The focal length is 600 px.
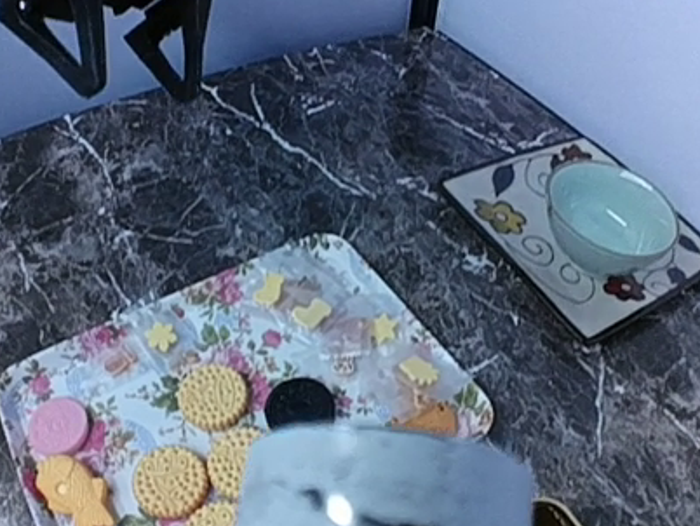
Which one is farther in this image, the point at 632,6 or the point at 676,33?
the point at 632,6

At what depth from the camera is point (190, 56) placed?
1.171 feet

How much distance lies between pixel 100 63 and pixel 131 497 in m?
0.26

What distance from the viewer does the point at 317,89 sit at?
2.217 feet

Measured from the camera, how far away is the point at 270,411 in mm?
374

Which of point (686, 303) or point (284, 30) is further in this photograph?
point (284, 30)

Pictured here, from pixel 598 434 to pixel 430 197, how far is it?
10.46 inches

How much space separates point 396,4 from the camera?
0.82m

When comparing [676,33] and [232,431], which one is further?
[676,33]

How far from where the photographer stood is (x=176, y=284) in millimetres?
463

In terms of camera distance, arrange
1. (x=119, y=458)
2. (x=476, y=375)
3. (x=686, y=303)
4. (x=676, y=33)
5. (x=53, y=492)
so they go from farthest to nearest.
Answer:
(x=676, y=33) > (x=686, y=303) > (x=476, y=375) > (x=119, y=458) > (x=53, y=492)

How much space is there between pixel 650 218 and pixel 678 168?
6.38 inches

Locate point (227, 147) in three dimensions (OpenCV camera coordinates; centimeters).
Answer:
(-12.4, -11.7, 58.7)

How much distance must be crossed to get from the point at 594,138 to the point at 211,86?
1.510 feet

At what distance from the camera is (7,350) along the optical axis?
0.40 metres

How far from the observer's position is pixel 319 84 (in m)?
0.68

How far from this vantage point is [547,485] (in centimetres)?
36.4

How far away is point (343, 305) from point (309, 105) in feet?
0.96

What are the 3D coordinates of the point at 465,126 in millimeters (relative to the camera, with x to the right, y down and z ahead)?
(129, -152, 644)

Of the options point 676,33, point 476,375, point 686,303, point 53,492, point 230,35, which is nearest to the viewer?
point 53,492

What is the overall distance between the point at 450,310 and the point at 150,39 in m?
0.30

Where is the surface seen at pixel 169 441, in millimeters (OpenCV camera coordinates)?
(-118, 116, 366)

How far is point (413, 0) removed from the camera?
83.5 centimetres
